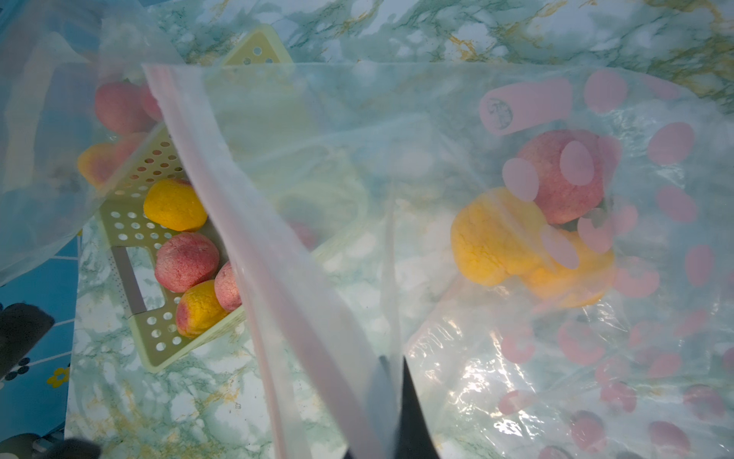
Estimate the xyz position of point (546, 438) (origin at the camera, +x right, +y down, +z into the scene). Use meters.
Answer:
(0.148, 0.180, 0.231)

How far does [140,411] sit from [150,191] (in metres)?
0.299

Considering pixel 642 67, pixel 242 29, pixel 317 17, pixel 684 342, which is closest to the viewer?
pixel 684 342

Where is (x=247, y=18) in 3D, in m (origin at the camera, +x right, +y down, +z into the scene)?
(-0.190, -0.271, 0.361)

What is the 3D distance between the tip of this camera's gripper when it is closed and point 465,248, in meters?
0.149

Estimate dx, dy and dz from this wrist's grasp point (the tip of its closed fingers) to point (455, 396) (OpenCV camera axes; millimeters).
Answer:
(72, 106, 155)

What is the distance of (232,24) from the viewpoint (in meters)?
0.368

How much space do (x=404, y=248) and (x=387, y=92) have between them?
167 mm

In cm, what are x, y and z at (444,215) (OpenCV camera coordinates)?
(6.6, -0.9, 26.8)

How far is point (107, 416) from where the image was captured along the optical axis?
0.385 meters

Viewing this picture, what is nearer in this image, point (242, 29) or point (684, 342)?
point (684, 342)

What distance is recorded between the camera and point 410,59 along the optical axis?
0.292m

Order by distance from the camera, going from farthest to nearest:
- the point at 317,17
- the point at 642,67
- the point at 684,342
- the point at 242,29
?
the point at 242,29 > the point at 317,17 > the point at 642,67 > the point at 684,342

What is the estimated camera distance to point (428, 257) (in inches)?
10.65

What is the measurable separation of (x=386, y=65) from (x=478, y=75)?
103 millimetres

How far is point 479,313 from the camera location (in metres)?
0.250

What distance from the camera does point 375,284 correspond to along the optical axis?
0.283m

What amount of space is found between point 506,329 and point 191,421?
0.416m

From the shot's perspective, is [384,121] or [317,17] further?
[317,17]

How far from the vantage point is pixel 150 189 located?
321 millimetres

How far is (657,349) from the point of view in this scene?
0.212m

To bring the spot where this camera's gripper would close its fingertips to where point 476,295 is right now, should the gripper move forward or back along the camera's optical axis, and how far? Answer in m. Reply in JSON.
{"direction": "forward", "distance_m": 0.157}

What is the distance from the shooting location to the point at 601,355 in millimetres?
220

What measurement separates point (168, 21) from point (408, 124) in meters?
0.433

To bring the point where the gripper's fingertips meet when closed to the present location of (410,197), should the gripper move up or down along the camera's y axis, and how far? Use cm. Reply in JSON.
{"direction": "up", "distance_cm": 7.8}

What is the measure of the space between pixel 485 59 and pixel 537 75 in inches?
2.08
